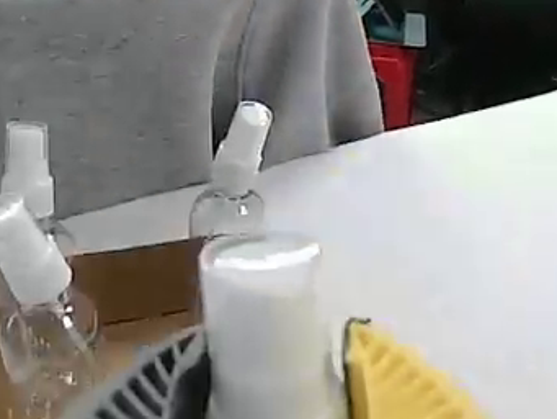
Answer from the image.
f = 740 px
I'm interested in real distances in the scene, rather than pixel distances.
the point at <521, 231> → the point at <450, 352> length - 14 centimetres
nearest to cam (the point at <175, 123>|the point at <450, 352>) - The point at <450, 352>
the point at <203, 7> compared to the point at <46, 203>, nearer - The point at <46, 203>
the point at <106, 220> camera range - 52 centimetres
the point at <521, 231> z distance from camera - 52 centimetres
